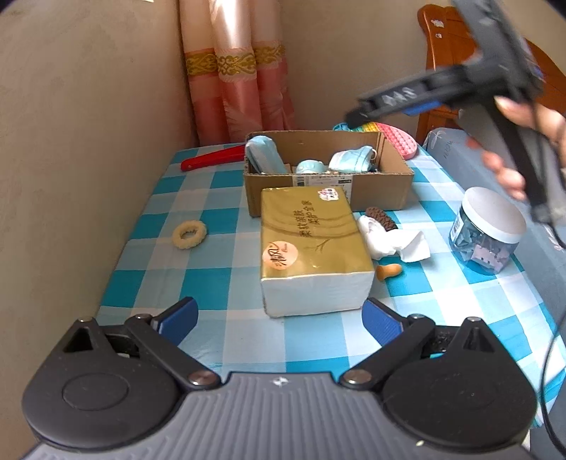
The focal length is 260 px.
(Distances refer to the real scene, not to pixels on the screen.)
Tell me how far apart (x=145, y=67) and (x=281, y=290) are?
44.8 centimetres

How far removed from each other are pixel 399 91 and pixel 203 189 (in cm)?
34.2

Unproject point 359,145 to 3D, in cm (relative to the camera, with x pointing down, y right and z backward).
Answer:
(-15.8, 13.7, -41.8)

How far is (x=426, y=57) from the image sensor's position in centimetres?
89.6

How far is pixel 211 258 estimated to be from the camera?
12.09 inches

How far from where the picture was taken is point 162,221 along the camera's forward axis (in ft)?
1.194

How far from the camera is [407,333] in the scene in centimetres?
7.9

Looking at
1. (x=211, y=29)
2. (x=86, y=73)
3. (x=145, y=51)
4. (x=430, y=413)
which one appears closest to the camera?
(x=430, y=413)

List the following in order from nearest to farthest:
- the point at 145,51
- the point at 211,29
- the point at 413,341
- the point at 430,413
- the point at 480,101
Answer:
the point at 430,413, the point at 413,341, the point at 480,101, the point at 145,51, the point at 211,29

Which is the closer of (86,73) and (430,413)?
(430,413)

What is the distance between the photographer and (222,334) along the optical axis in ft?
0.764

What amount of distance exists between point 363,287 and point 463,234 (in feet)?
0.560

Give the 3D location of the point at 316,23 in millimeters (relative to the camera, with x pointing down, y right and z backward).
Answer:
(-904, 156, -838)

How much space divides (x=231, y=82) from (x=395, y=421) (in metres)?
0.618

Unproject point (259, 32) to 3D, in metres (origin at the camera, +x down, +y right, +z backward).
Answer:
(-0.501, -0.048, -0.500)

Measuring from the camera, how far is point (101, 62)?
0.230 meters

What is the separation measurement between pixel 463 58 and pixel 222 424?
4.586ft

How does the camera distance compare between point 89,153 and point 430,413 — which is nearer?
point 430,413

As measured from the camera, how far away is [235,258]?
0.997 feet

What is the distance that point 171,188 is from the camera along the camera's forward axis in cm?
42.9

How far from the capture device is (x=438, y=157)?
936mm

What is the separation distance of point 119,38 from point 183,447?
0.458 m
